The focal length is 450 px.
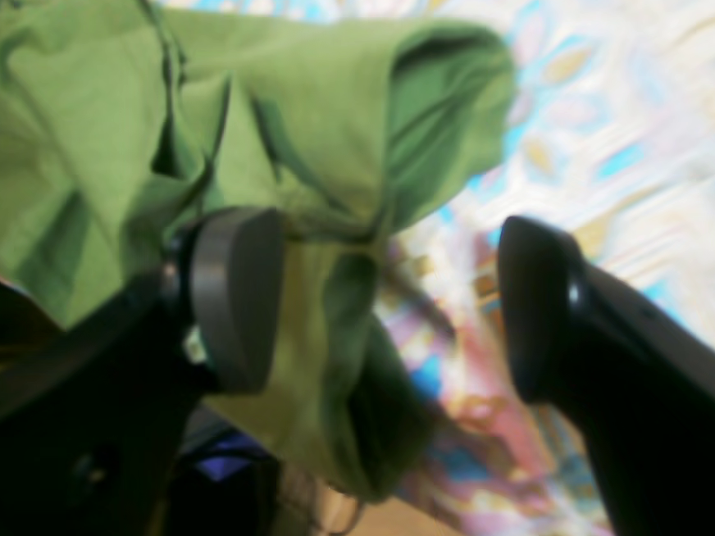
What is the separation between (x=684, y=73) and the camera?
13.5 centimetres

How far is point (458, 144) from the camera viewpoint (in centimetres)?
15.7

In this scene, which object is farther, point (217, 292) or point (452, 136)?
point (452, 136)

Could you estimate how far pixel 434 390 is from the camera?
0.549ft

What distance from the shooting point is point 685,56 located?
0.135 meters

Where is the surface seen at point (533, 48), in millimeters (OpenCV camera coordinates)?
(62, -77, 154)

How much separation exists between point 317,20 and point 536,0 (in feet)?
0.290

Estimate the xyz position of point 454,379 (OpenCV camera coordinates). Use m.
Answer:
(0.036, 0.041, 0.164)

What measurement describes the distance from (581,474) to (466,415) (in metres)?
0.041

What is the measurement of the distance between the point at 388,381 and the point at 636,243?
9.8 cm

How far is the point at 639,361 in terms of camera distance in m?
0.063

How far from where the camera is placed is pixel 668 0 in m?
0.137

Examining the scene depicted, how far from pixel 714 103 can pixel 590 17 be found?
4.9 cm

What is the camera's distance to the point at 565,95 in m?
0.149

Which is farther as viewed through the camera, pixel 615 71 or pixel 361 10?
pixel 361 10

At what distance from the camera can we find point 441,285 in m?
0.166

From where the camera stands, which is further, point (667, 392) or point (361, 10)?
point (361, 10)

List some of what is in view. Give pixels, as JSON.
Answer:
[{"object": "bunched cloth", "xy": [102, 103]}]
